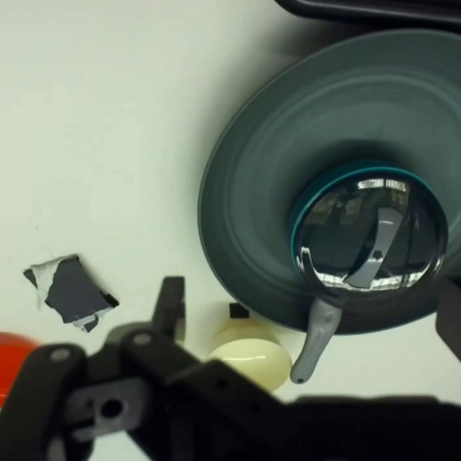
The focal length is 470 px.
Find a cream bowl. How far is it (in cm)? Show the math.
Location: (255, 359)
Edge pixels: (219, 332), (289, 371)
Apparent span = sqrt((289 - 219)**2 + (371 - 332)**2) = 80 px
True span ~ 7.4 cm
Depth = focal length * true span / apparent span = 470 * 7.4 / 80 = 43.5 cm
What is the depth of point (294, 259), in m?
0.352
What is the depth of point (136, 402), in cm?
11.5
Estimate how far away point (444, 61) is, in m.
0.301
